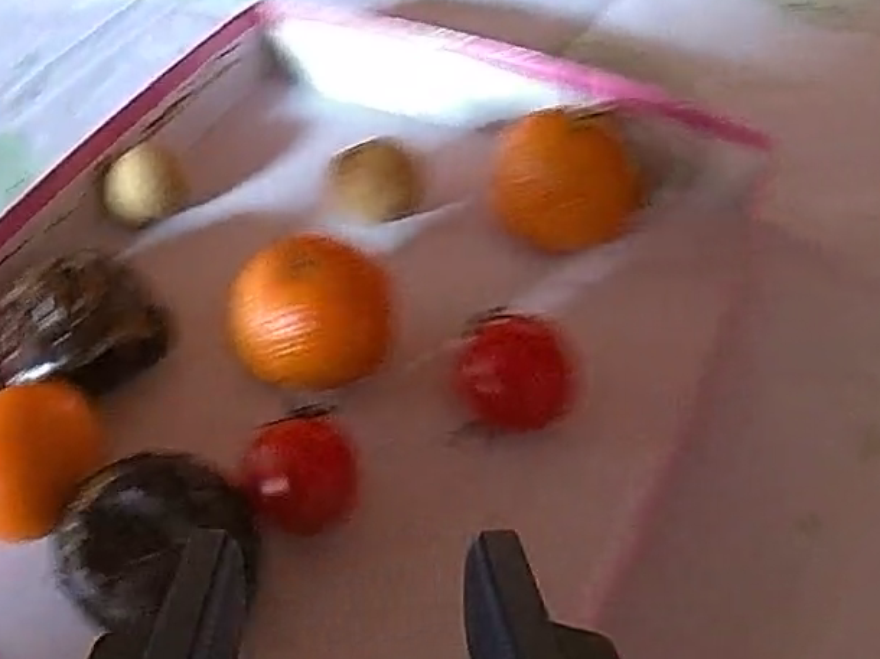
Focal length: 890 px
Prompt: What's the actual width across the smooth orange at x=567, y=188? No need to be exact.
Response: Something like 4 cm.

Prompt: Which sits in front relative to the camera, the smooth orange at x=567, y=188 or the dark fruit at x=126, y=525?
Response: the dark fruit

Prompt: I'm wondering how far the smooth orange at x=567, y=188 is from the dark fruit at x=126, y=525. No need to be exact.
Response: That's roughly 14 cm.

